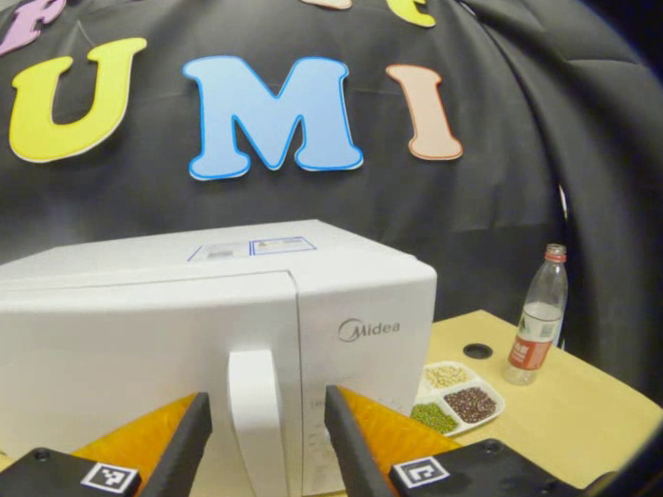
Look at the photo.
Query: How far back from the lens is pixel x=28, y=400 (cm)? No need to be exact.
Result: Roughly 10 centimetres.
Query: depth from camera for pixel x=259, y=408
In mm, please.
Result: The depth is 118 millimetres.
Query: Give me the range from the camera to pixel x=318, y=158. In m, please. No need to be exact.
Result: Maybe 0.60 metres.
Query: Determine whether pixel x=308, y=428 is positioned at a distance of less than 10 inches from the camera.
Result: Yes.
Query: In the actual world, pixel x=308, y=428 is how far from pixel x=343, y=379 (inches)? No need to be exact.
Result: About 2 inches, straight-line.
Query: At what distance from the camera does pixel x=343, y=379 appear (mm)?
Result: Depth: 162 millimetres.
